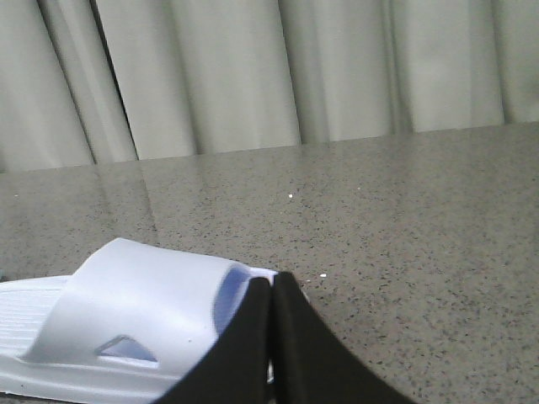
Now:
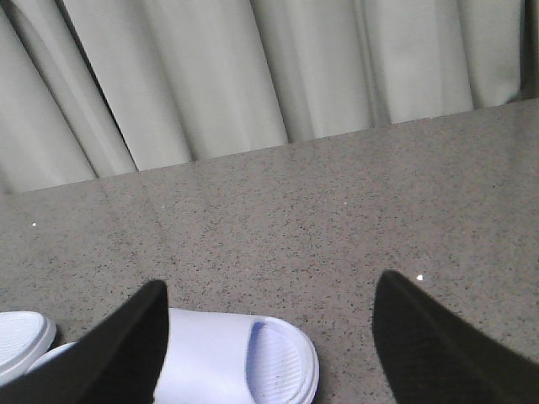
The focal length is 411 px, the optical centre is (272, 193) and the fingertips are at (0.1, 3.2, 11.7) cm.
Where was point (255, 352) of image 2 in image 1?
[230, 294]
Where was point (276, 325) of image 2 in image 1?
[262, 273]
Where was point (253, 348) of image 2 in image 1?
[227, 290]
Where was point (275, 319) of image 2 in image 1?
[262, 269]
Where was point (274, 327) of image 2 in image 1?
[258, 275]
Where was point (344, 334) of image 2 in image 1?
[347, 300]
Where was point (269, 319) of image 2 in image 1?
[255, 269]
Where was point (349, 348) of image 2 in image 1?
[353, 314]
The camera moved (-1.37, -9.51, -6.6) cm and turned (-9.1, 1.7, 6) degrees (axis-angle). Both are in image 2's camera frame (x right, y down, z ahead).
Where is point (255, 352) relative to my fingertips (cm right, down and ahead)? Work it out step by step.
Match in image 1: (230, 294)
Lens distortion: small
Corrected for the turn = (230, 294) rotated by (9.1, -1.7, -6) degrees = (226, 231)
Parallax in y = 231 - 352 = -121 px
Pixels from centre = 231 - 193 = 38 px
Depth = (focal length * move down - pixels from centre * move ahead) / parallax = (411 * (-9.51) - 38 * (-6.6)) / (-121) = (-3908.61 - (-250.8)) / (-121) = -3657.81 / (-121) = 30.2 cm
Right of the camera = (x - centre x) * depth / focal length = (255 - 272) * 30.2 / 411 = -1.2 cm
Down from the camera = (y - centre y) * depth / focal length = (352 - 193) * 30.2 / 411 = 11.7 cm
From the fingertips = (right, down, depth) - fingertips = (-1.2, 11.7, 30.2) - (0.1, 3.2, 11.7) = (-1.3, 8.5, 18.5) cm
Between the fingers? no
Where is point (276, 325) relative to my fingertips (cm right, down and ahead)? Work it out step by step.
Match in image 1: (262, 273)
Lens distortion: small
Corrected for the turn = (262, 273) rotated by (9.1, -1.7, -6) degrees = (255, 208)
Parallax in y = 208 - 325 = -117 px
Pixels from centre = 208 - 193 = 15 px
Depth = (focal length * move down - pixels from centre * move ahead) / parallax = (411 * (-9.51) - 15 * (-6.6)) / (-117) = (-3908.61 - (-99)) / (-117) = -3809.61 / (-117) = 32.6 cm
Right of the camera = (x - centre x) * depth / focal length = (276 - 272) * 32.6 / 411 = 0.3 cm
Down from the camera = (y - centre y) * depth / focal length = (325 - 193) * 32.6 / 411 = 10.5 cm
From the fingertips = (right, down, depth) - fingertips = (0.3, 10.5, 32.6) - (0.1, 3.2, 11.7) = (0.2, 7.3, 20.9) cm
Between the fingers? no
